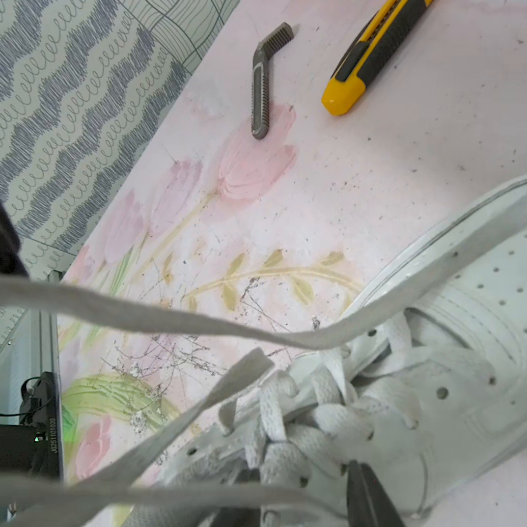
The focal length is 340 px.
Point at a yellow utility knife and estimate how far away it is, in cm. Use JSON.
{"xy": [388, 27], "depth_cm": 25.7}
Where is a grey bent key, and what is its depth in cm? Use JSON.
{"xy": [282, 34], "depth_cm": 36.0}
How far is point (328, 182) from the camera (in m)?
0.269
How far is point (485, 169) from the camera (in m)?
0.198
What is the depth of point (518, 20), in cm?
21.4
